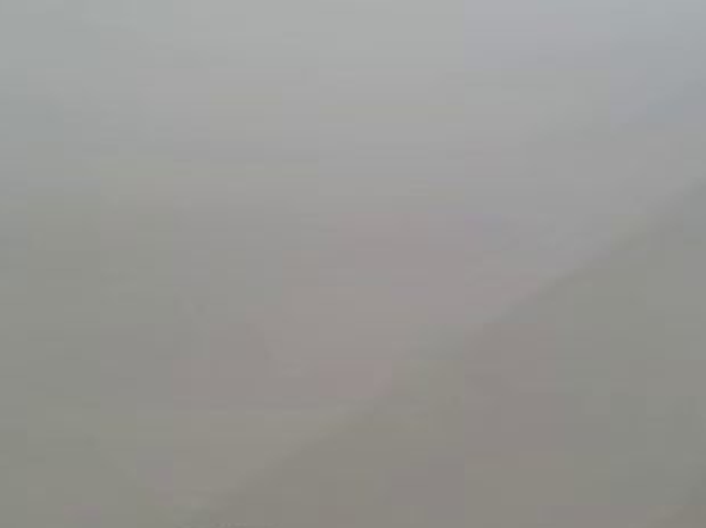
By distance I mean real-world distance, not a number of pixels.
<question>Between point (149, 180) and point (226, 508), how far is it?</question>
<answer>Close to 21.5 cm.</answer>
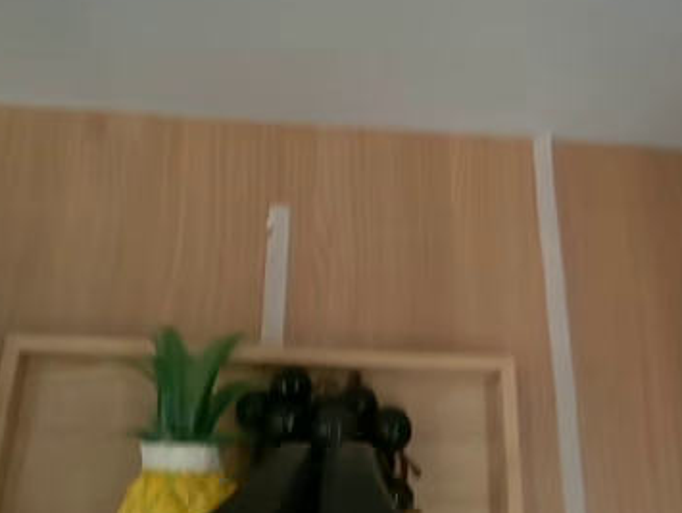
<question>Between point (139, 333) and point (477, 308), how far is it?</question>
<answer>Close to 19.0 cm.</answer>
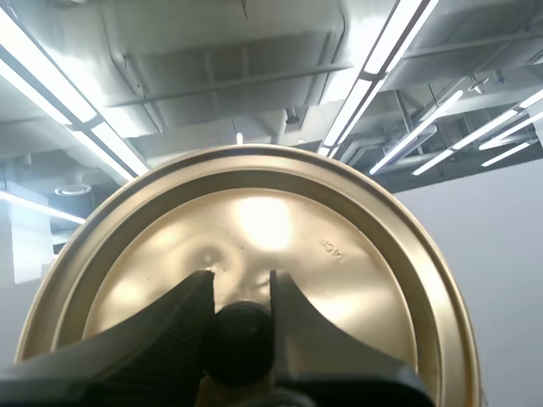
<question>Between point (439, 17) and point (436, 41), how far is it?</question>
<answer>Close to 27.2 cm.</answer>
